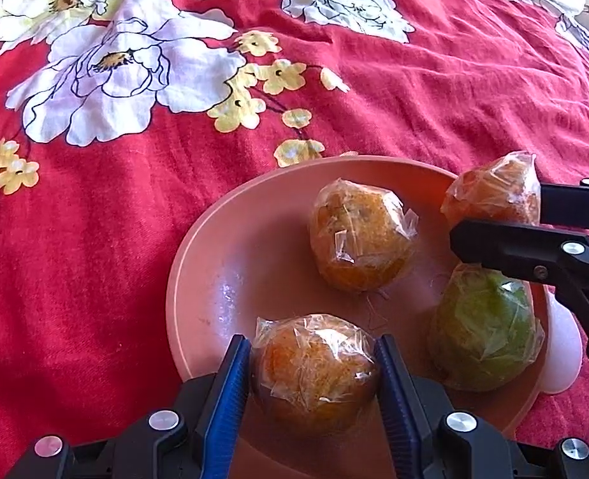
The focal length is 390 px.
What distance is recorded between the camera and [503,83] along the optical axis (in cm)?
23.6

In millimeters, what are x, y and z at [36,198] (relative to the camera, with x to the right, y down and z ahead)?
(-117, -20, 149)

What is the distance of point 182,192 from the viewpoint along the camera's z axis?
6.56 inches

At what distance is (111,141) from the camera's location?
16.9 cm

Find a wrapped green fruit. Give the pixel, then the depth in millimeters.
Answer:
(486,335), 121 millimeters

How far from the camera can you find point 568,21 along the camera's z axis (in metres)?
0.37

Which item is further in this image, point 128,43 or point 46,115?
point 128,43

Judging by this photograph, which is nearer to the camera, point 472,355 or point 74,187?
point 472,355

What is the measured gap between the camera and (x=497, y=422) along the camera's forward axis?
11.7cm

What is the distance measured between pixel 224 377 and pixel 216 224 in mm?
65

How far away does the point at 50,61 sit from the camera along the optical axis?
20.9 centimetres

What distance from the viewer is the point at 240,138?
0.18 metres

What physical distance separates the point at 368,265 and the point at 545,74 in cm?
26.3

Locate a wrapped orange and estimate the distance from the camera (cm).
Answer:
[314,373], 9.9 cm

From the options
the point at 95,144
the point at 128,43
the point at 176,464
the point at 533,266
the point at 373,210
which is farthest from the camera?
the point at 128,43

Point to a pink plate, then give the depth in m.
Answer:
(222, 280), 0.140 m

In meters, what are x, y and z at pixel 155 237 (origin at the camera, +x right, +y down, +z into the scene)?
(-0.054, -0.001, 0.148)

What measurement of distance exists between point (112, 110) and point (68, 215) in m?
0.07

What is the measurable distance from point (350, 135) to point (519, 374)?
0.14m

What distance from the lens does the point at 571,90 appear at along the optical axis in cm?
26.6
